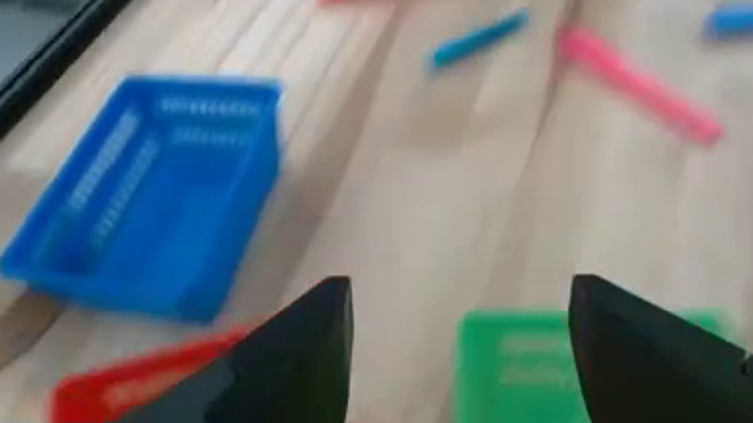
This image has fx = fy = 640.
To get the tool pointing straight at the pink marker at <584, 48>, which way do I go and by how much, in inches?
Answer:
4.5 in right, 0.1 in up
